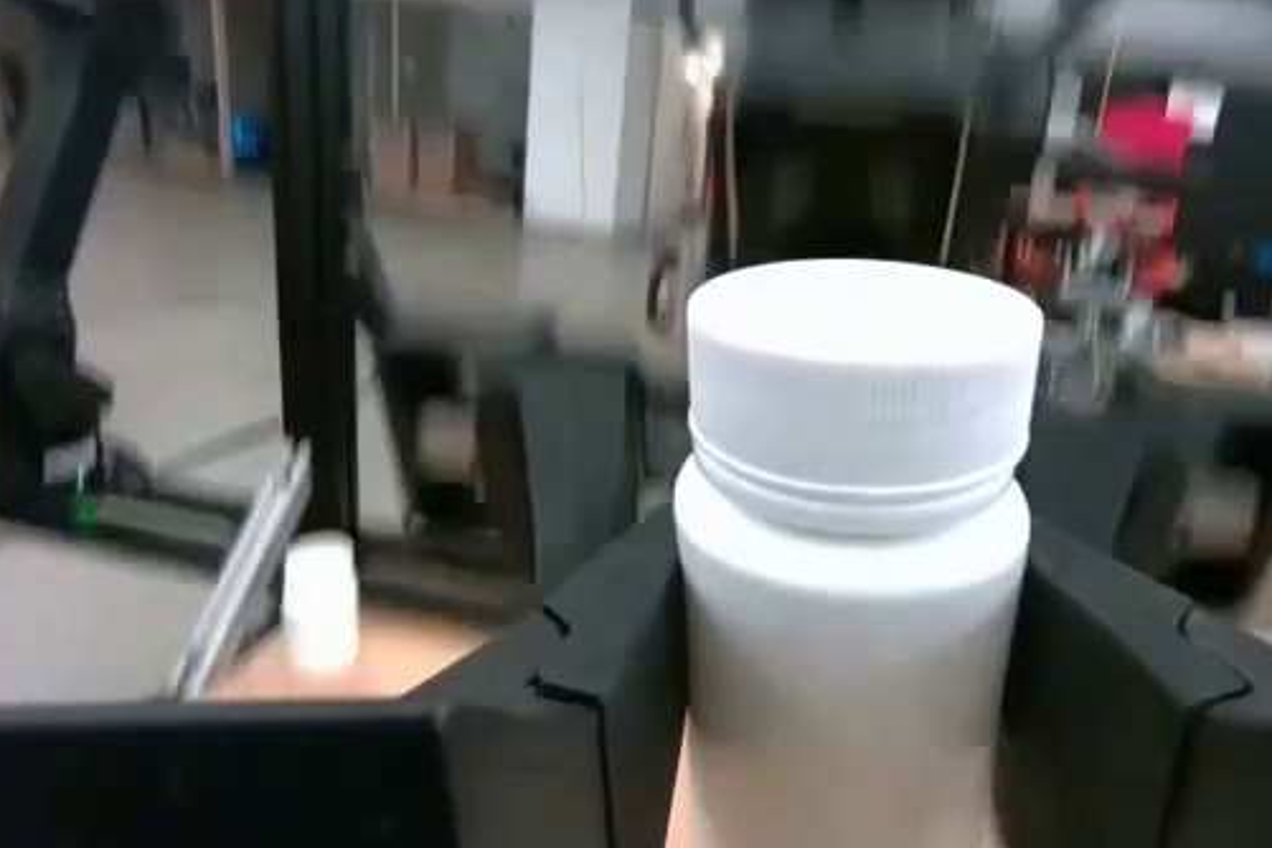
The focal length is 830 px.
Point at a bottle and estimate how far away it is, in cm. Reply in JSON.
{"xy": [851, 509], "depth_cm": 7.6}
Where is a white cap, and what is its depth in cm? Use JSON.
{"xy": [861, 356], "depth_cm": 7.2}
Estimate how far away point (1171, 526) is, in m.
0.153
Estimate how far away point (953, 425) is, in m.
0.075
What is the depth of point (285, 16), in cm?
44.7
